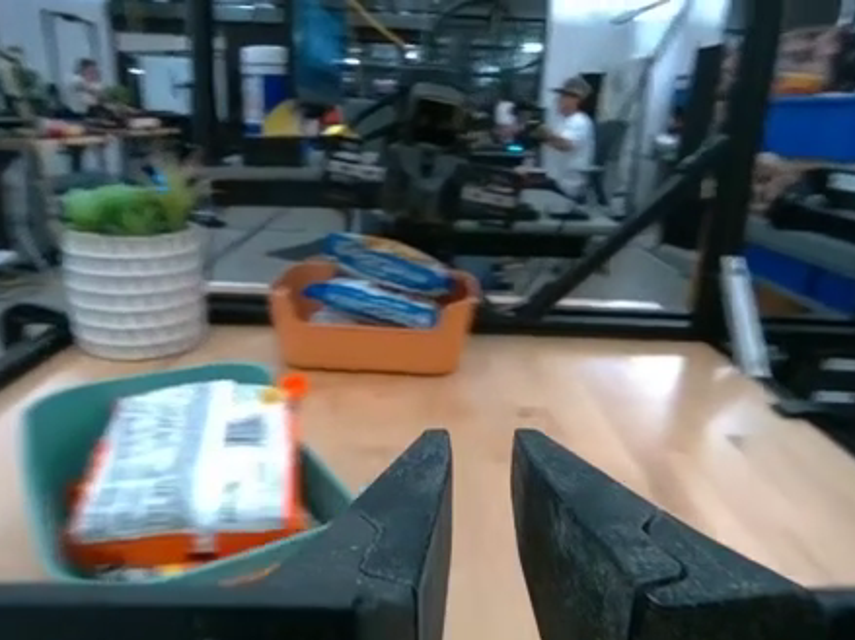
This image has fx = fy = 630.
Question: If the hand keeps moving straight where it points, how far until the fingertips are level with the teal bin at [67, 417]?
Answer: 0.236 meters.

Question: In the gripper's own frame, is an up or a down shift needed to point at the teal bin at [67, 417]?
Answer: Down.

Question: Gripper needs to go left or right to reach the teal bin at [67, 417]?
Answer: Left.

